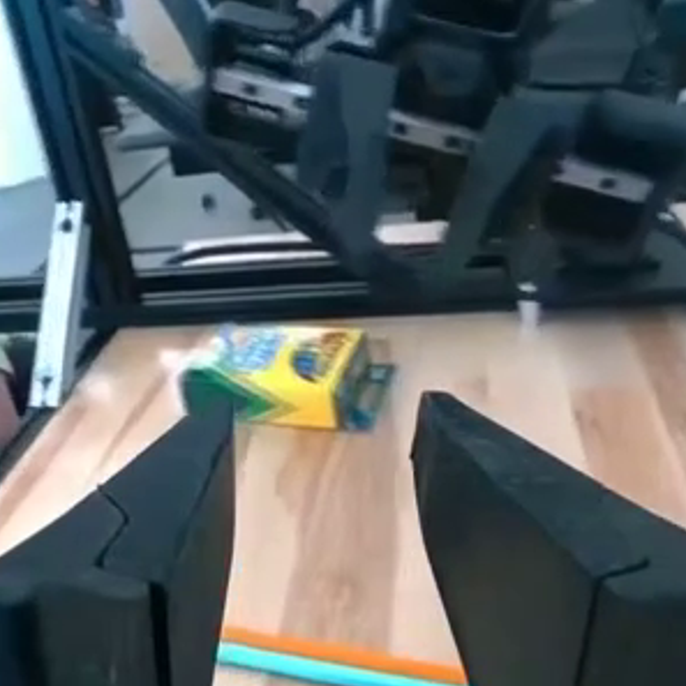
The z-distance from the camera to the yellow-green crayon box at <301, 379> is 0.43 m.
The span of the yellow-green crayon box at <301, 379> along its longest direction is 0.12 m.
